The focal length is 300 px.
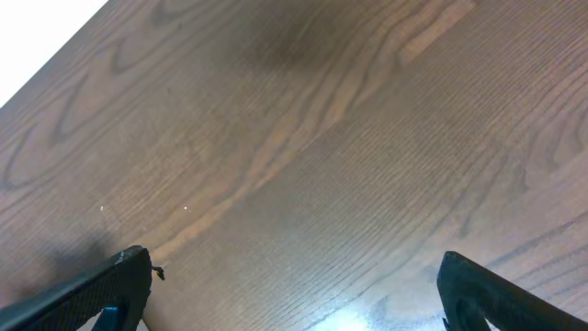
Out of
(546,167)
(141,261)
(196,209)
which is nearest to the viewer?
(141,261)

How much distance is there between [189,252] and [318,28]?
314 mm

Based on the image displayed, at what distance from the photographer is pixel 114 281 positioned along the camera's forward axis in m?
0.078

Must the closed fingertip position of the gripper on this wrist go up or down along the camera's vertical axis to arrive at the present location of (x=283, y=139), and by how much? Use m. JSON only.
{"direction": "up", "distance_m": 0.064}

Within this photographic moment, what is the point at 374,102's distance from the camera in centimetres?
33.6

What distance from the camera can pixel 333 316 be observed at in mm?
327

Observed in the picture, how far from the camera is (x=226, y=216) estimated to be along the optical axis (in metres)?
0.362

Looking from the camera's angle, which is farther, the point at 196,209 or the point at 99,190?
the point at 99,190

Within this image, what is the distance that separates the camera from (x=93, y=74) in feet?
1.375

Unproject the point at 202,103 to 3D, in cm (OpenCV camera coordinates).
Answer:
(-11.3, -7.8, 38.1)

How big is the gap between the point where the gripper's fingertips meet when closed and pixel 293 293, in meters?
0.268

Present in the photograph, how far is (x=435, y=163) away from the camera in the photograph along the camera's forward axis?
1.039 feet

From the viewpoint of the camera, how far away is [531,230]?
29.3 centimetres

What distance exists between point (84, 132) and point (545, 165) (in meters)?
0.560

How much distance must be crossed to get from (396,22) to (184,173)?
311 mm

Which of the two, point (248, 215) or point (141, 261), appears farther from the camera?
point (248, 215)

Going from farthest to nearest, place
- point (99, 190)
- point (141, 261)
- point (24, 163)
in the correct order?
point (24, 163) → point (99, 190) → point (141, 261)

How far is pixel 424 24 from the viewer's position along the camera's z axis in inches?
13.02

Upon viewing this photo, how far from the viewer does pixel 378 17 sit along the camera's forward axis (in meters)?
0.342

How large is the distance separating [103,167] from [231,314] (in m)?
0.259

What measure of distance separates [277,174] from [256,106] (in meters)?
0.088

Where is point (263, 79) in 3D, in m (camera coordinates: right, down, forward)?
(-0.034, -0.104, 0.366)

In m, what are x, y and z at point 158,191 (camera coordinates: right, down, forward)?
(-0.172, 0.035, 0.384)

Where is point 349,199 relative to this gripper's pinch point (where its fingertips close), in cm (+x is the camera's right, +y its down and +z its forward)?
(6.5, 0.4, 23.8)

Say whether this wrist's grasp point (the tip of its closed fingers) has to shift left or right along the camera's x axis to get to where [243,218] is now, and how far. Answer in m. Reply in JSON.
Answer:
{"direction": "left", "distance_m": 0.058}

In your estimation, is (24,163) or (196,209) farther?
(24,163)

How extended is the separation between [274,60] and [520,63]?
26.7 centimetres
